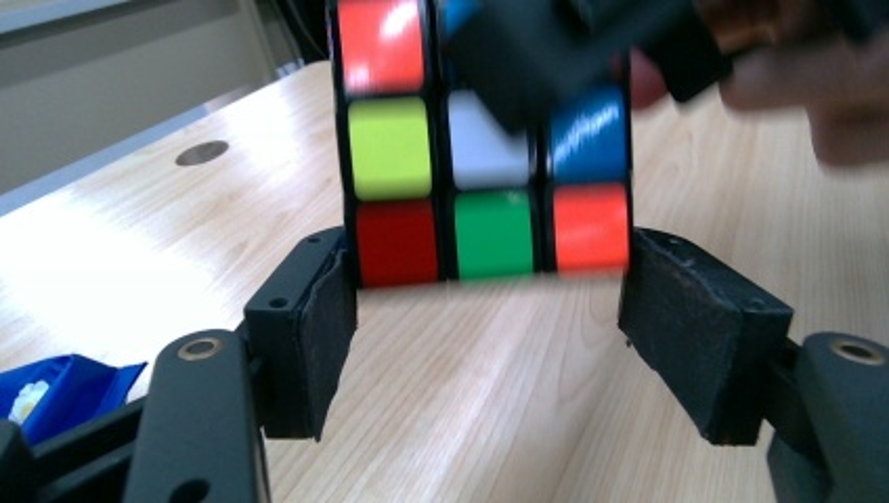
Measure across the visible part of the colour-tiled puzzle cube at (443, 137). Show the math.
Real span ~ 6.3 cm
Endpoints: (339, 145), (630, 124)
Span in pixels = sqrt((630 - 339)**2 + (145 - 124)**2) = 292 px
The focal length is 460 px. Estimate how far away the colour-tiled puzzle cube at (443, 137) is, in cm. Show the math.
Depth = focal length * real span / span in pixels = 460 * 6.3 / 292 = 9.9 cm
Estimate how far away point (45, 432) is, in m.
0.15
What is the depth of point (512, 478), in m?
0.16
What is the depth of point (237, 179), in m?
0.38
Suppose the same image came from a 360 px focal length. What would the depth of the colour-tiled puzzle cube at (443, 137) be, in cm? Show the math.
Depth = focal length * real span / span in pixels = 360 * 6.3 / 292 = 7.8 cm
